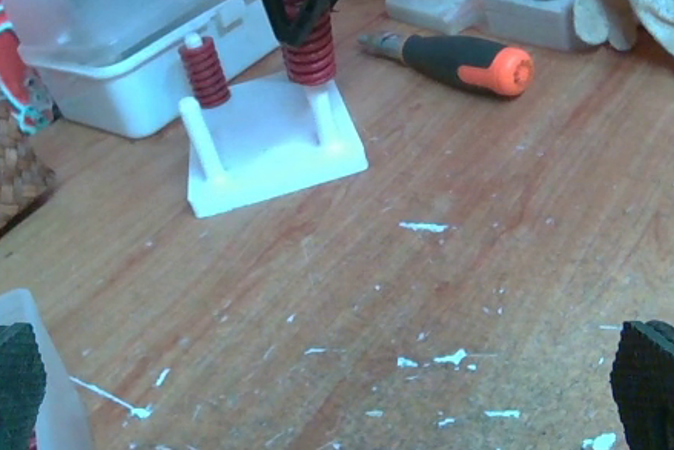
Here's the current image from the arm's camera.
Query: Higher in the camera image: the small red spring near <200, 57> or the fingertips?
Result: The small red spring near <200, 57>
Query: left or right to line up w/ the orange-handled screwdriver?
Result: Right
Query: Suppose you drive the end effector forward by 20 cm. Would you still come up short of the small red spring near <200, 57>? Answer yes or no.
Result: Yes
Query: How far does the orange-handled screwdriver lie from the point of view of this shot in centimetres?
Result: About 42.7 cm
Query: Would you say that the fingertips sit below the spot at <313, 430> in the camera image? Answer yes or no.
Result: No
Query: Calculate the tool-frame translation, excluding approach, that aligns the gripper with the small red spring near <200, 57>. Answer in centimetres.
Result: 10.1 cm left; 7.3 cm down
